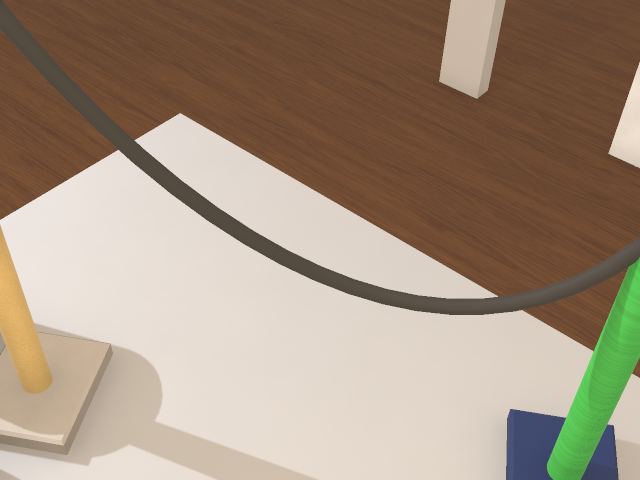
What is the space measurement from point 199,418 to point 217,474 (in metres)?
0.042

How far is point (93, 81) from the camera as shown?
2.010 meters

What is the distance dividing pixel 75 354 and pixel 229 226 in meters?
0.208

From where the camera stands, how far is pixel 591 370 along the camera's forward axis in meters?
0.420

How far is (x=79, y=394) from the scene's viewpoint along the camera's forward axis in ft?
1.713

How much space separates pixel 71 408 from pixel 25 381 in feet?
0.108

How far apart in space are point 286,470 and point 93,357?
14.9cm

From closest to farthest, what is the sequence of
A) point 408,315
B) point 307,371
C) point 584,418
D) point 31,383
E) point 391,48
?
point 584,418, point 31,383, point 307,371, point 408,315, point 391,48

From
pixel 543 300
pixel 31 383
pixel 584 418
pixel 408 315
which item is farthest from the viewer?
pixel 408 315

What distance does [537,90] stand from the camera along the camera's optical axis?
202.8 centimetres

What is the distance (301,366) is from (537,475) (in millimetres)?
167

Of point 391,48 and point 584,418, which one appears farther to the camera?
point 391,48

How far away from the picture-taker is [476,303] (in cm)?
40.4

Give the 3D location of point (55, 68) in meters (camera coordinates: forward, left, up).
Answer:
(0.350, 0.112, 0.073)

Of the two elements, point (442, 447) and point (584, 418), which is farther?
point (442, 447)

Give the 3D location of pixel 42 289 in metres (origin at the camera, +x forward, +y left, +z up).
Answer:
(0.604, 0.204, -0.036)

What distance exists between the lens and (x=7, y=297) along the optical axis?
45.9 cm

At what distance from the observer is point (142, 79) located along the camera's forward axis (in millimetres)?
2021

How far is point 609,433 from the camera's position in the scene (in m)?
0.511

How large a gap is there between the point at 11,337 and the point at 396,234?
121.8 centimetres

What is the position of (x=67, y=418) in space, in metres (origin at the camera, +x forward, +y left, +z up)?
(0.509, 0.156, -0.110)

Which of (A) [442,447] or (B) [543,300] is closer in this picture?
(B) [543,300]

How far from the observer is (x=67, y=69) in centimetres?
204.4
